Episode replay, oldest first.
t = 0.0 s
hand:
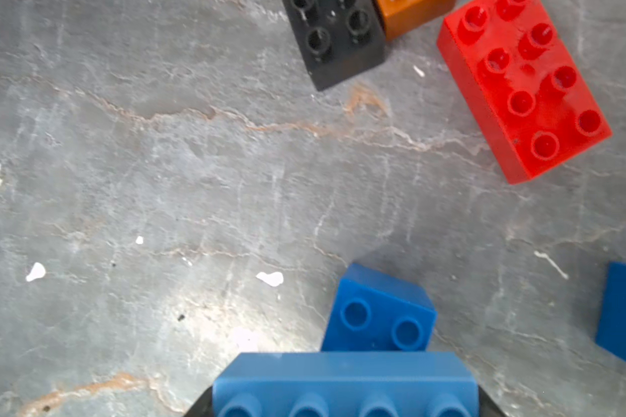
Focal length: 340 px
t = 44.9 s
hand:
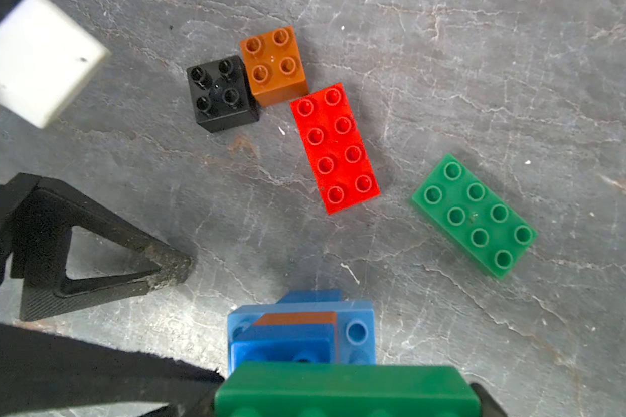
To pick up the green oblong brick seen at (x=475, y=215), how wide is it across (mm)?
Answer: My estimate is 33 millimeters.
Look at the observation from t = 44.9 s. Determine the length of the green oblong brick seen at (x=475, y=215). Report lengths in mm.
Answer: It's 64 millimeters long.
